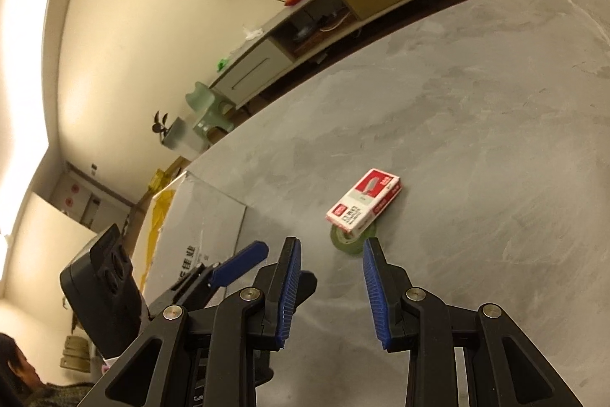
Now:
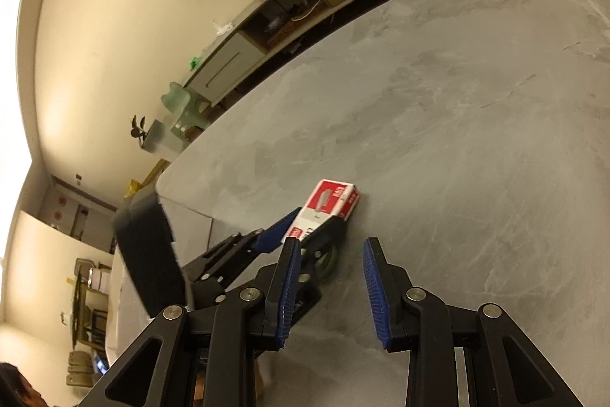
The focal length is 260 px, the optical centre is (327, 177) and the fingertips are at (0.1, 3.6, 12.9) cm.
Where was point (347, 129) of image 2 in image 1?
[385, 128]
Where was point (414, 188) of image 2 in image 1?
[443, 178]
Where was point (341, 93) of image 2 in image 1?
[379, 97]
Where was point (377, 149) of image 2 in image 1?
[411, 146]
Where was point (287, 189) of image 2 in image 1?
[327, 179]
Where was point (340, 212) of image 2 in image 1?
[384, 197]
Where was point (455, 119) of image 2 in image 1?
[478, 123]
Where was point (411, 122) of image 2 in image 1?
[441, 124]
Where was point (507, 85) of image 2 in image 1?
[523, 96]
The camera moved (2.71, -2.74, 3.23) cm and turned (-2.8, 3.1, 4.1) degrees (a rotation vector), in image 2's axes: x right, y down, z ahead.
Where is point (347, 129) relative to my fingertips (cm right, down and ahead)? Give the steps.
Match in image 1: (385, 128)
Lens distortion: small
Corrected for the turn = (385, 128) rotated by (2.8, -3.1, -4.1) degrees = (367, 112)
Parallax in x = 367 - 347 = 20 px
Pixels from centre = 367 - 327 = 40 px
Depth = (focal length * move right - pixels from centre * move ahead) / parallax = (260 * 2.71 - 40 * 3.23) / 20 = (704.6 - 129.2) / 20 = 575.4 / 20 = 28.8 cm
Right of the camera = (x - centre x) * depth / focal length = (347 - 327) * 28.8 / 260 = 2.2 cm
Down from the camera = (y - centre y) * depth / focal length = (129 - 177) * 28.8 / 260 = -5.3 cm
Offset = (right, down, depth) - fingertips = (2.2, -5.3, 28.8) - (0.1, 3.6, 12.9) = (2.1, -8.9, 15.9) cm
Between the fingers? no
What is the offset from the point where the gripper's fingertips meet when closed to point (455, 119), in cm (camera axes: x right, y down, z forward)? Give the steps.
Match in image 1: (478, 123)
Lens distortion: too large to triangulate
Depth ~ 20.2 cm
Right of the camera ~ 11.1 cm
Down from the camera ~ -5.0 cm
Offset = (right, down, depth) - fingertips = (11.1, -5.0, 20.2) - (0.1, 3.6, 12.9) = (11.0, -8.6, 7.3) cm
Between the fingers? no
